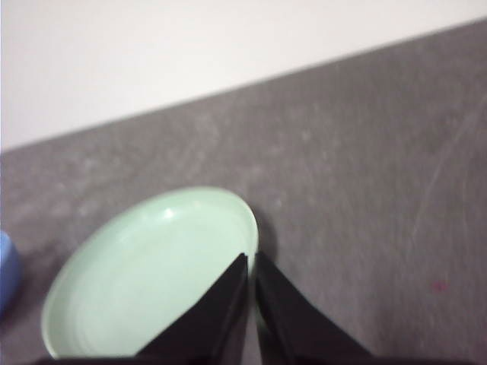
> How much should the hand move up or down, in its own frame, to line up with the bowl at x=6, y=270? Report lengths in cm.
Move 13.1cm down.
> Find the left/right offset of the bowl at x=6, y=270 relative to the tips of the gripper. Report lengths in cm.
Just about 23.8cm to the left.
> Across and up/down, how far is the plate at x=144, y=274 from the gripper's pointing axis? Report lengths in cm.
Shift 10.1cm to the left and 13.1cm down.
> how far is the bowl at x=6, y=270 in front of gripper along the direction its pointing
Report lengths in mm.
178mm in the pointing direction.
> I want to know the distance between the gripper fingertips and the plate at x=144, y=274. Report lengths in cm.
The gap is 23.9cm.
